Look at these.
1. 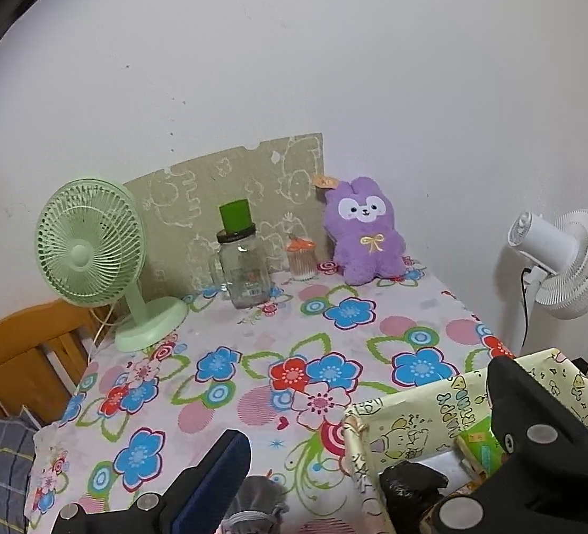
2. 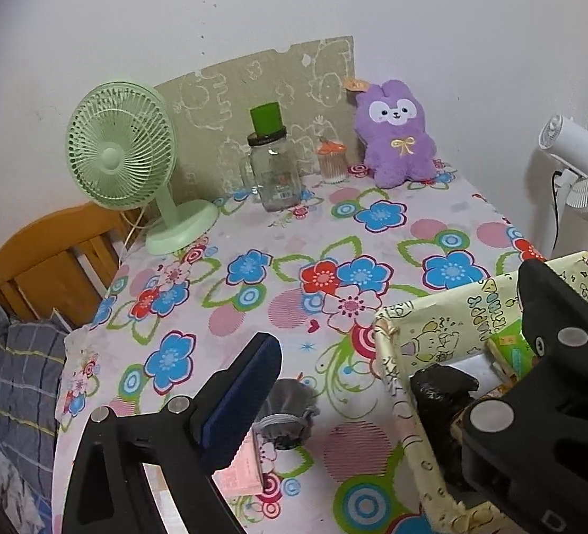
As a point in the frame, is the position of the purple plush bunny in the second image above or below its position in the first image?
Above.

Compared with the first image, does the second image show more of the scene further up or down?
Down.

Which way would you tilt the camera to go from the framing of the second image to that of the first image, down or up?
Up.

